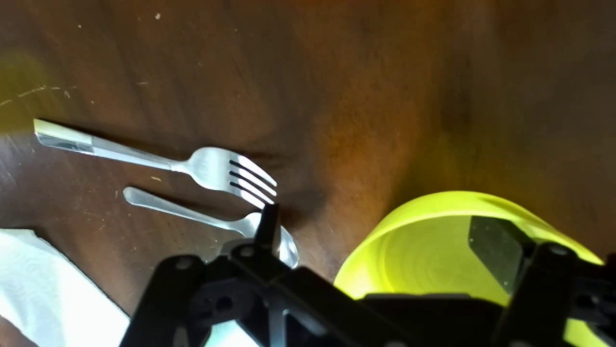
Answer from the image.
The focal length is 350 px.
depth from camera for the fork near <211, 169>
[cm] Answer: 21.8
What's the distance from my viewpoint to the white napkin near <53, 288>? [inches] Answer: 12.3
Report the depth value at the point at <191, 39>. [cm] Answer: 19.0
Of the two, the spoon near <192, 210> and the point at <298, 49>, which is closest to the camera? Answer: point at <298, 49>
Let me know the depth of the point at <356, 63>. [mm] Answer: 170
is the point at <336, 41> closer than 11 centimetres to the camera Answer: no
